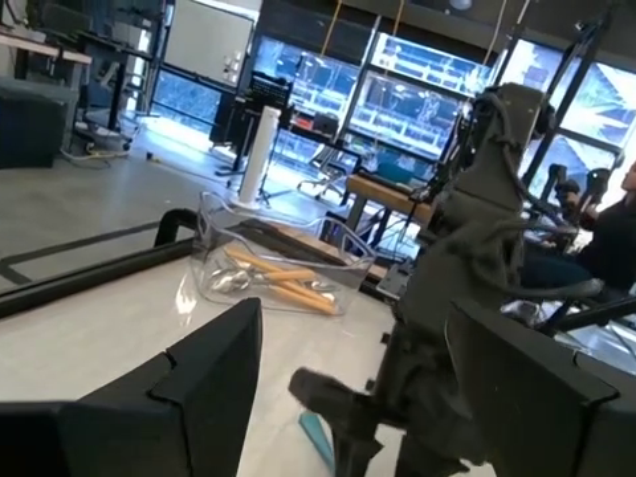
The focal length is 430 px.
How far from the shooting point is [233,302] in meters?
0.588

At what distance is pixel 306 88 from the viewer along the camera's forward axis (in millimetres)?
4492

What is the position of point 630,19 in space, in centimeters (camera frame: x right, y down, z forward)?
(268.7, -188.9, 368.9)

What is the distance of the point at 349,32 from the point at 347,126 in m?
0.920

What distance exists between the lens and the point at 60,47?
10.066 feet

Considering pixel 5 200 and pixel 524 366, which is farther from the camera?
pixel 5 200

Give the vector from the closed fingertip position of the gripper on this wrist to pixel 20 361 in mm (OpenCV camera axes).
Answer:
(-271, 88, 261)

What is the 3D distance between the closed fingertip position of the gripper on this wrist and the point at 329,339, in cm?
48.3

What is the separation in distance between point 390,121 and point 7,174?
3.260 m

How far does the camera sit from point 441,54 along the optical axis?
4127 mm

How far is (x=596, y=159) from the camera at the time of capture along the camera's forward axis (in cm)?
392.2

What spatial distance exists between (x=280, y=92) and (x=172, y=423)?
3.953 m

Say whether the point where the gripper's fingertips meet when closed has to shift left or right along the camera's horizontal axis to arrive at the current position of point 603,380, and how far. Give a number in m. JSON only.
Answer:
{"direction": "right", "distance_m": 0.033}

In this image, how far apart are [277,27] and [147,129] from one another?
71.79 inches

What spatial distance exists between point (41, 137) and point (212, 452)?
11.649 ft

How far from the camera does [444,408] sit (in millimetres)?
285

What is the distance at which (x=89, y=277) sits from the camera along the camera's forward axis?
50.9cm

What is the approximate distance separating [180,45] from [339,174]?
7.754ft

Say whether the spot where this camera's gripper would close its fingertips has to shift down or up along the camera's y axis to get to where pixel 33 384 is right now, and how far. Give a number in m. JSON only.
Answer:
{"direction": "down", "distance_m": 0.102}

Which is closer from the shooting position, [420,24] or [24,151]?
[24,151]

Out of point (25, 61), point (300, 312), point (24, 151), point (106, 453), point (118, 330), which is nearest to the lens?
point (106, 453)

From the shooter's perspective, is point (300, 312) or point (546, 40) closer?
point (300, 312)

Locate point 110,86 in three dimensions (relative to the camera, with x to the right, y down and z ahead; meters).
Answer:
(-1.898, -1.386, 3.898)

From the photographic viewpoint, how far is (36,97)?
2.843 metres

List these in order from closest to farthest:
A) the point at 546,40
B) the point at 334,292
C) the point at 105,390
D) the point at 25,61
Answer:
the point at 105,390
the point at 334,292
the point at 25,61
the point at 546,40

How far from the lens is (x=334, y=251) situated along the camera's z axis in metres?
0.863

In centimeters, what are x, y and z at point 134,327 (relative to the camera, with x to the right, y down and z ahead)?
(-20.1, 9.8, 46.6)
